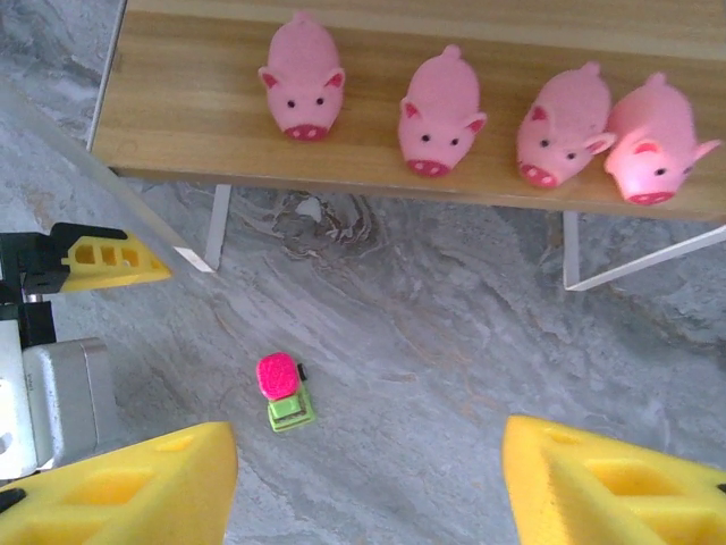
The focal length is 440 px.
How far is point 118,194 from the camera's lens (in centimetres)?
20.5

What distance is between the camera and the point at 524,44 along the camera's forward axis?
20.7cm

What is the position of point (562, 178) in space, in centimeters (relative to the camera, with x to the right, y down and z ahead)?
(8.0, -3.8, 17.8)

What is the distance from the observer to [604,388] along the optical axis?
1.086 ft

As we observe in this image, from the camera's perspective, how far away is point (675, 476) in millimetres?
65

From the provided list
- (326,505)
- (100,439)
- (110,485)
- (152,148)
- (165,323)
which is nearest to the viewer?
(110,485)

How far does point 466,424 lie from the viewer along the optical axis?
0.322 meters

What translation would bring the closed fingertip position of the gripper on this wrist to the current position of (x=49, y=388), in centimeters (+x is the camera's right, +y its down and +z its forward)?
(-10.8, 0.4, 5.5)

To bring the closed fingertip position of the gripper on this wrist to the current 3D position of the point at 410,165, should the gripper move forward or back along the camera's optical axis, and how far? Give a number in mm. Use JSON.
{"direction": "forward", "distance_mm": 91}

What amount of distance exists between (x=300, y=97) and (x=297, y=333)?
7.82 inches

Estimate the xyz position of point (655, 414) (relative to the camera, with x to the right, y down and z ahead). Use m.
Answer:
(0.217, 0.106, 0.328)

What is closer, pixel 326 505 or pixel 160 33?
pixel 160 33

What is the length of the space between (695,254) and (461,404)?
231 millimetres

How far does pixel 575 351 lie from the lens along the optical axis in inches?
13.26

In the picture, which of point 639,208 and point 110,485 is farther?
point 639,208

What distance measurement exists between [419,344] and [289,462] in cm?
12.5

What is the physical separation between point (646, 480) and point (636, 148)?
146 millimetres

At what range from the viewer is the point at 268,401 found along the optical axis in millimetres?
321

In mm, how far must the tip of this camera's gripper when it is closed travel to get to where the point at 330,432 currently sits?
239

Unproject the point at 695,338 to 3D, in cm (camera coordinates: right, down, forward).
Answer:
(25.9, 5.1, 34.2)

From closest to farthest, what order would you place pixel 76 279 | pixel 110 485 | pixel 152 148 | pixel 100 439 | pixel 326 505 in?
pixel 110 485 < pixel 100 439 < pixel 152 148 < pixel 76 279 < pixel 326 505

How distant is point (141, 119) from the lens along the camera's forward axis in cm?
19.2

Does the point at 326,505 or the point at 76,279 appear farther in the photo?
the point at 326,505

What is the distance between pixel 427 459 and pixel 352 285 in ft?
0.451

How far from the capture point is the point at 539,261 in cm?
35.2

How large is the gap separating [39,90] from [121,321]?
0.712 ft

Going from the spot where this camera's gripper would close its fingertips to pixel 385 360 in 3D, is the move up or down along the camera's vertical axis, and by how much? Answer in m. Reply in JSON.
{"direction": "down", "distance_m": 0.030}
